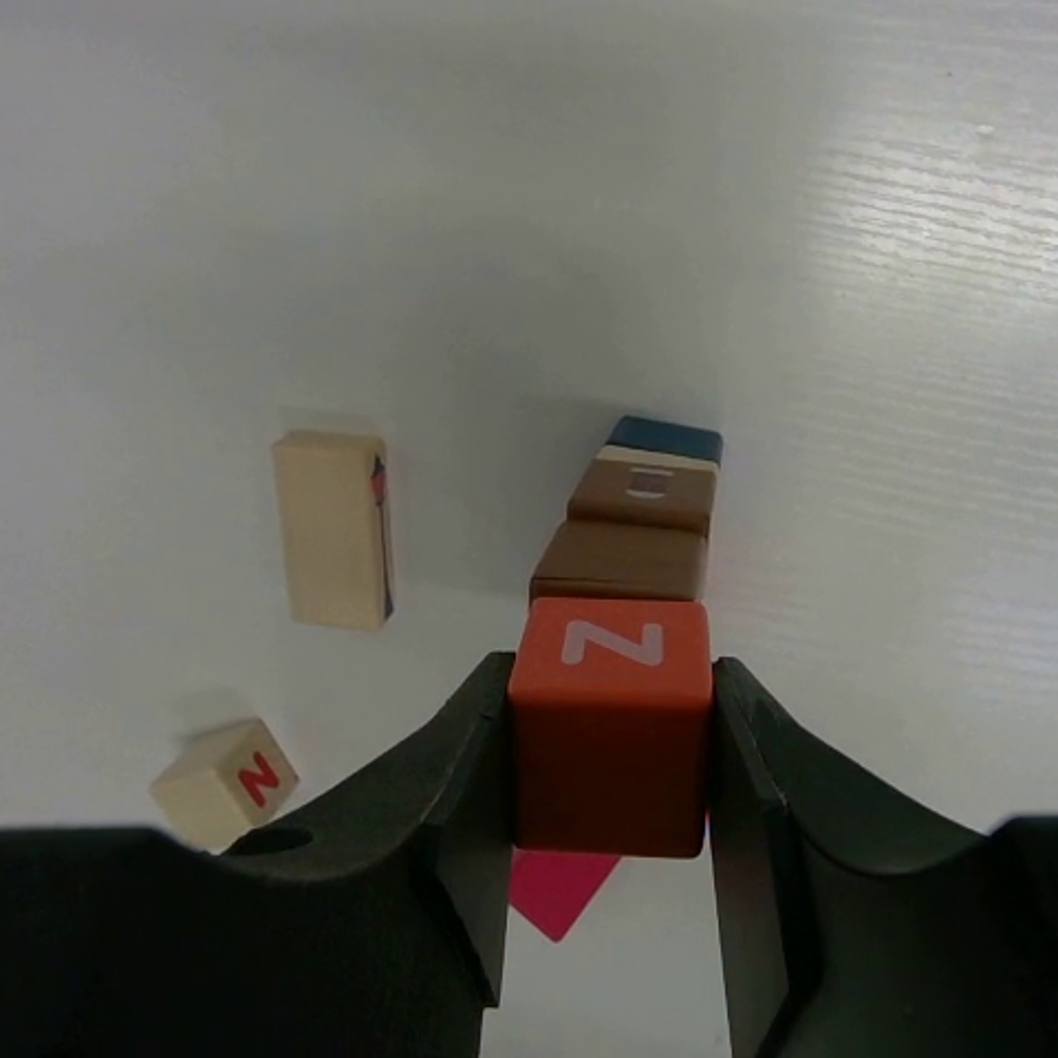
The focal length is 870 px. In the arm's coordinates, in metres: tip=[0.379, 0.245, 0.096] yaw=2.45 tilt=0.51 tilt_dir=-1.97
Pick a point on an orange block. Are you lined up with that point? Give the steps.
Orange block: pixel (609, 684)
Going straight down, the gripper lands at: (612, 665)
Error right in the image ≈ 0.004 m
Error up in the image ≈ 0.011 m, after correcting for the viewing angle (in raw pixels, the point is below the landing spot)
Image right, in the arm's axes = (cos(yaw), sin(yaw)) = (cos(2.45), sin(2.45)) = (-0.770, 0.638)
Image up, in the arm's axes = (-sin(yaw), cos(yaw)) = (-0.638, -0.770)
Move = error right × image right + error up × image up = 0.004 × (-0.770, 0.638) + 0.011 × (-0.638, -0.770) = (-0.010, -0.006) m
Target = tip + move = (0.379, 0.245) + (-0.010, -0.006) = (0.369, 0.239) m
Length of the move = √((-0.010)² + (-0.006)²) = 0.012 m
Lined up (within 0.02 m)? 0.012 < 0.02, so yes
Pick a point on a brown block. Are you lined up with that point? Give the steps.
Brown block: pixel (596, 560)
Going straight down, the gripper lands at: (612, 665)
Error right in the image ≈ -0.005 m
Error up in the image ≈ 0.013 m
Image right, in the arm's axes = (cos(yaw), sin(yaw)) = (cos(2.45), sin(2.45)) = (-0.770, 0.638)
Image up, in the arm's axes = (-sin(yaw), cos(yaw)) = (-0.638, -0.770)
Move = error right × image right + error up × image up = -0.005 × (-0.770, 0.638) + 0.013 × (-0.638, -0.770) = (-0.004, -0.013) m
Target = tip + move = (0.379, 0.245) + (-0.004, -0.013) = (0.375, 0.232) m
Length of the move = √((-0.004)² + (-0.013)²) = 0.014 m
Lined up (within 0.02 m)? 0.014 < 0.02, so yes
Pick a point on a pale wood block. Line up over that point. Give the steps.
Pale wood block: pixel (331, 474)
Going straight down, the gripper lands at: (612, 665)
Error right in the image ≈ -0.100 m
Error up in the image ≈ 0.000 m
Image right, in the arm's axes = (cos(yaw), sin(yaw)) = (cos(2.45), sin(2.45)) = (-0.770, 0.638)
Image up, in the arm's axes = (-sin(yaw), cos(yaw)) = (-0.638, -0.770)
Move = error right × image right + error up × image up = -0.100 × (-0.770, 0.638) + 0.000 × (-0.638, -0.770) = (0.077, -0.064) m
Target = tip + move = (0.379, 0.245) + (0.077, -0.064) = (0.456, 0.181) m
Length of the move = √(0.077² + (-0.064)²) = 0.100 m
Lined up before the move (within 0.02 m)? 0.100 ≥ 0.02, so no
